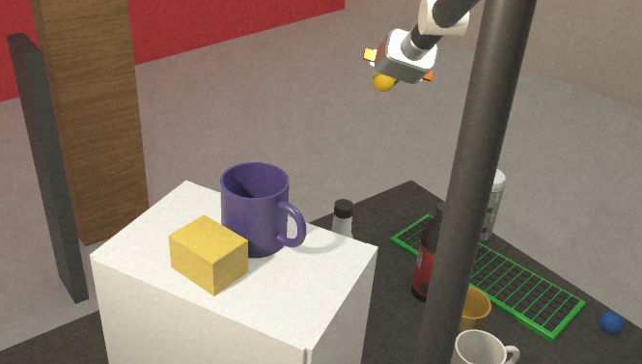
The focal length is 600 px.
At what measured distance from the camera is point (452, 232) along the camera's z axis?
593 mm

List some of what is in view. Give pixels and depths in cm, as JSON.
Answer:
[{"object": "mug", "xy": [260, 213], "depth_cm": 64.8}, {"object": "keyboard", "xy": [509, 287], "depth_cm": 112.5}, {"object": "ball", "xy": [611, 322], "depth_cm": 104.3}]

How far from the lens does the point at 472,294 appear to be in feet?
3.35

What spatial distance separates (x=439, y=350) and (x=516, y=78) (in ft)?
1.04

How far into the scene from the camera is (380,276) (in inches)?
45.28

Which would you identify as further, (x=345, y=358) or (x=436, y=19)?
(x=436, y=19)

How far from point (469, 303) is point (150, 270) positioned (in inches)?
23.22

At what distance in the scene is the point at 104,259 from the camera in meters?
0.66

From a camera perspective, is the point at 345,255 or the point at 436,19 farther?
the point at 436,19

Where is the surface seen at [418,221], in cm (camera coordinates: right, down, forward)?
(20.8, 8.5, 128.3)

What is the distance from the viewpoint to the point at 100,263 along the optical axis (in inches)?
25.88

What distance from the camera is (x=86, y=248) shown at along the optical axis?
2.49m

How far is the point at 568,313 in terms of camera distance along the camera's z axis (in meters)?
1.08

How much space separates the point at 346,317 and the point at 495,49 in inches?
13.04

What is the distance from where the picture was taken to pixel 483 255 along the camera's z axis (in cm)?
120.3

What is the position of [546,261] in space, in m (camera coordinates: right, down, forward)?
(0.985, 0.345, 2.630)

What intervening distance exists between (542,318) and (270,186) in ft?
2.02
